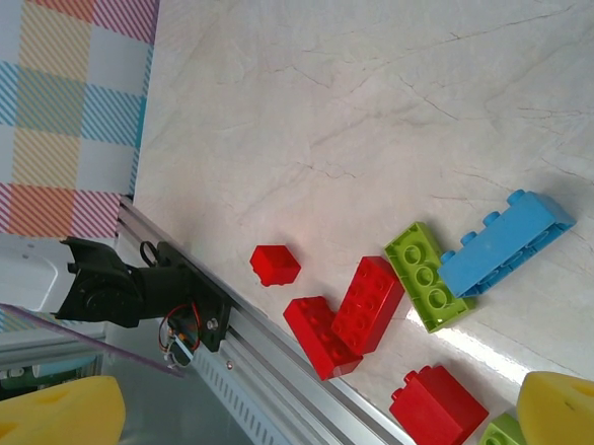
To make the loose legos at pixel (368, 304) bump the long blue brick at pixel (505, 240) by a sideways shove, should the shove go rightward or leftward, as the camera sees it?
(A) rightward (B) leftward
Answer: (A) rightward
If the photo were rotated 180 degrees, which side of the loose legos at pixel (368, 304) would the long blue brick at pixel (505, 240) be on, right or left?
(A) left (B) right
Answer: (A) left
